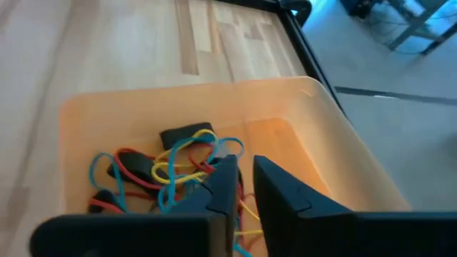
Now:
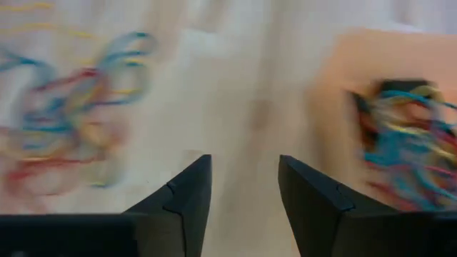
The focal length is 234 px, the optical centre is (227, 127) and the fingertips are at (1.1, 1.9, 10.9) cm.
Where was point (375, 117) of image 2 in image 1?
[152, 174]
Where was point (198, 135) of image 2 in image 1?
out of view
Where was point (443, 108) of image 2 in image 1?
[226, 143]
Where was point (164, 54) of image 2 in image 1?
out of view
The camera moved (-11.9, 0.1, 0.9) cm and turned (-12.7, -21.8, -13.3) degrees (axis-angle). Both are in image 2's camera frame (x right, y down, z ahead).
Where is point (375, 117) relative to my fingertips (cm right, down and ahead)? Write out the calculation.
In image 1: (152, 174)
Lens distortion: small
Corrected for the turn = (152, 174) rotated by (12.7, 21.8, 13.3) degrees = (241, 113)
Disparity in x = 241 - 375 = -134 px
Pixels from centre = 241 - 227 = 14 px
Depth = (focal length * move right - pixels from centre * move ahead) / disparity = (234 * (-11.9) - 14 * 0.9) / (-134) = (-2784.6 - 12.6) / (-134) = -2797.2 / (-134) = 20.9 cm
Right of the camera = (x - centre x) * depth / focal length = (375 - 227) * 20.9 / 234 = 13.2 cm
Down from the camera = (y - centre y) * depth / focal length = (117 - 127) * 20.9 / 234 = -0.9 cm
From the fingertips = (right, down, depth) - fingertips = (13.2, -0.9, 20.9) - (1.1, 1.9, 10.9) = (12.1, -2.8, 10.0) cm
Between the fingers? no
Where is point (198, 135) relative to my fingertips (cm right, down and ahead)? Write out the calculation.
In image 1: out of view, so can't triangulate
Estimated depth ~ 21.2 cm
Right of the camera = (x - centre x) * depth / focal length = (198 - 227) * 21.2 / 234 = -2.6 cm
Down from the camera = (y - centre y) * depth / focal length = (135 - 127) * 21.2 / 234 = 0.7 cm
From the fingertips = (right, down, depth) - fingertips = (-2.6, 0.7, 21.2) - (1.1, 1.9, 10.9) = (-3.7, -1.2, 10.3) cm
Between the fingers? no
